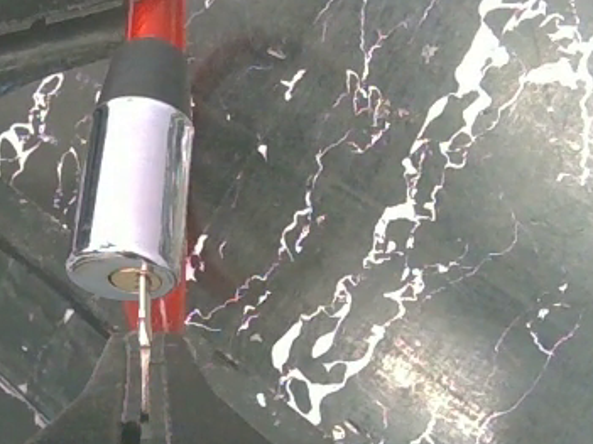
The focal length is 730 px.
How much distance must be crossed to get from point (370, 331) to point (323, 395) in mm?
39

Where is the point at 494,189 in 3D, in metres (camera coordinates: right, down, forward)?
(0.083, -0.013, 0.339)

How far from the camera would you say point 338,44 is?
1.177 ft

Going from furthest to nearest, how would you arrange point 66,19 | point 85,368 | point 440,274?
1. point 85,368
2. point 440,274
3. point 66,19

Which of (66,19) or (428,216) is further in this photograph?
(428,216)

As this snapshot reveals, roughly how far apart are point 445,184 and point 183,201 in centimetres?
20.5

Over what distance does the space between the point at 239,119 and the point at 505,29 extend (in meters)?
0.13

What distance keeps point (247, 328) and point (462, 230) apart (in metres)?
0.11

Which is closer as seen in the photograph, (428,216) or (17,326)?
(428,216)

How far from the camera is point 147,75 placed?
0.17 meters

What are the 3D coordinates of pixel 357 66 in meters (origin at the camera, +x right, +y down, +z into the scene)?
(0.027, -0.072, 0.356)

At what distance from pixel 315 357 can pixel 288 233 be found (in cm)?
6.1

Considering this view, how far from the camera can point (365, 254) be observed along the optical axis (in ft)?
1.16

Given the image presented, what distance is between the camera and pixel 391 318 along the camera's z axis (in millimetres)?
349

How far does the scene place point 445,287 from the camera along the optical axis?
34.3 cm

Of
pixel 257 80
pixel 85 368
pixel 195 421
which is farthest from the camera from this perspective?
pixel 85 368

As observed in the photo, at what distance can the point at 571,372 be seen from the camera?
1.077 ft

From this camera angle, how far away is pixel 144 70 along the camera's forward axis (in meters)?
0.17

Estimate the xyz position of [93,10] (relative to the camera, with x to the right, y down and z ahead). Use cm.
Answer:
(-5.1, -5.3, 17.9)

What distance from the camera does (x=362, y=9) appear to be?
356 millimetres

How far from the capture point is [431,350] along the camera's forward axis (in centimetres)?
34.4

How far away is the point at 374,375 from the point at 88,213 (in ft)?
0.75

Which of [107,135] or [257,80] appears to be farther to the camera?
[257,80]
